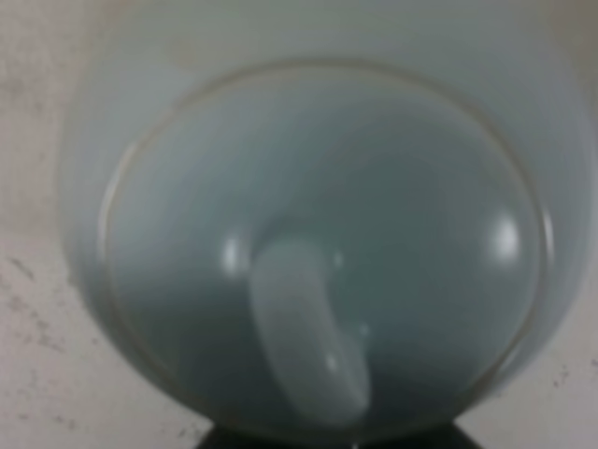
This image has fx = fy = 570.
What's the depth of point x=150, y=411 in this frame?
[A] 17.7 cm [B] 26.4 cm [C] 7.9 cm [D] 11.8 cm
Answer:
A
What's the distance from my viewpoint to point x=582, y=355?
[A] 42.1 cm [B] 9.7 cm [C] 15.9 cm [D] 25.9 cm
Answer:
C
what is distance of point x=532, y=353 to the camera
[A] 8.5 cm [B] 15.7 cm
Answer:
B
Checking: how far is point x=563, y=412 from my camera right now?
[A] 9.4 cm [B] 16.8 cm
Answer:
B
